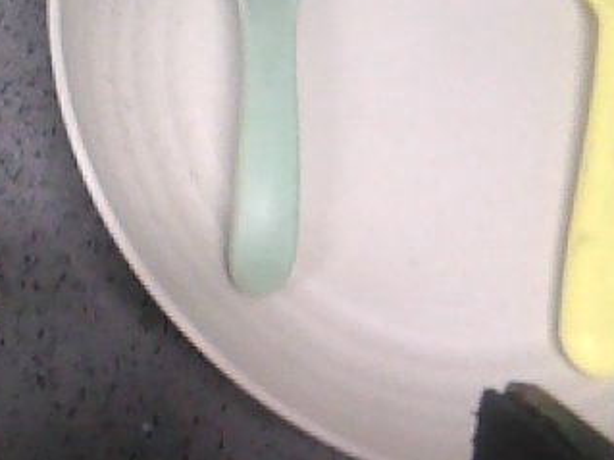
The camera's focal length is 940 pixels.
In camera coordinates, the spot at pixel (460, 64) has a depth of 28.1 cm.
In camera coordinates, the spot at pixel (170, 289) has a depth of 21.0 cm.
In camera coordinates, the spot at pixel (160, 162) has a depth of 24.0 cm.
